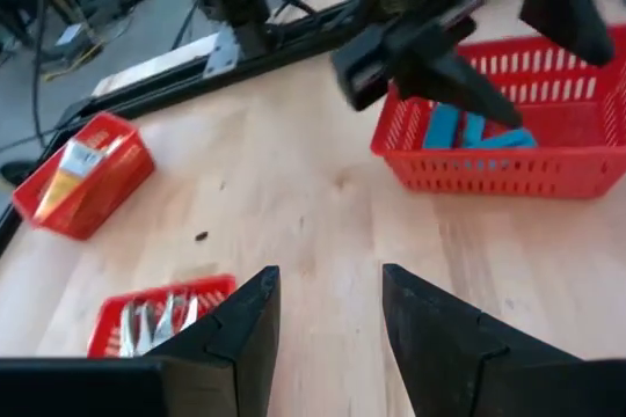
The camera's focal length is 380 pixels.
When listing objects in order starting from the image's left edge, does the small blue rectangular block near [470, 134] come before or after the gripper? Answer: after
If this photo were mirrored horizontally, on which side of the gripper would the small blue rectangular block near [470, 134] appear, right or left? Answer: left
